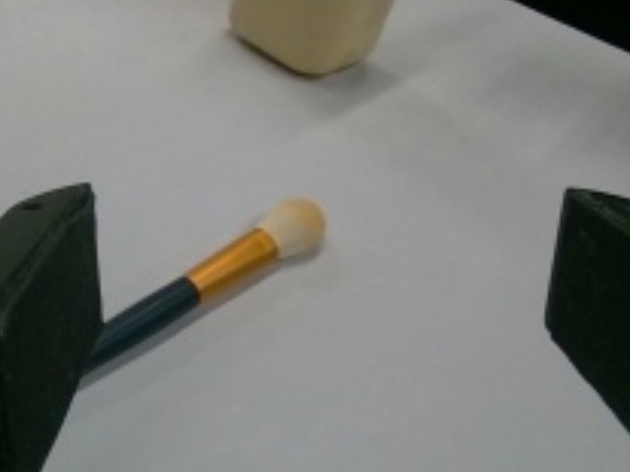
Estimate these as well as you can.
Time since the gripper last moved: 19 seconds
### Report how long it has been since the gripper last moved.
It has been 19 seconds since the gripper last moved.

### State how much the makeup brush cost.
Can't tell from the photo.

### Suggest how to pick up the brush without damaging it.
Grip the handle gently, avoiding the bristles.

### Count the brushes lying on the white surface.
There is one brush on the white surface.

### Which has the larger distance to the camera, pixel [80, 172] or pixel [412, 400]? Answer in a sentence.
Pixel [80, 172] is farther.

